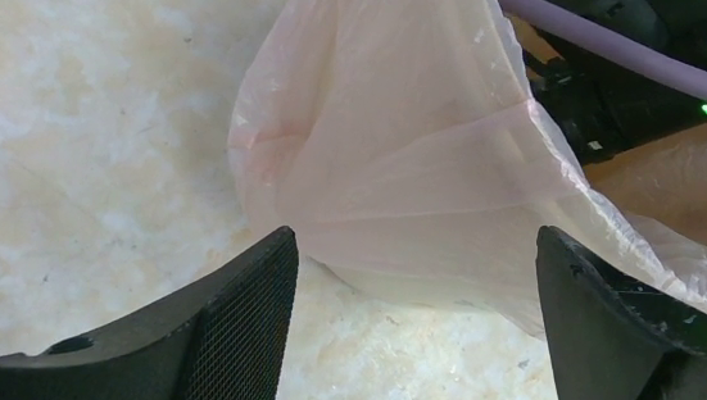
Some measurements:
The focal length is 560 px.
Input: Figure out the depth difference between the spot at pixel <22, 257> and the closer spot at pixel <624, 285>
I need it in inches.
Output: 8.4 inches
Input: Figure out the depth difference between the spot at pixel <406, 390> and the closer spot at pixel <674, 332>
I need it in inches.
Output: 11.9 inches
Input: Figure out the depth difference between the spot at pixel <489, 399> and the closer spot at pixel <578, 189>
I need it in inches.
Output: 10.3 inches
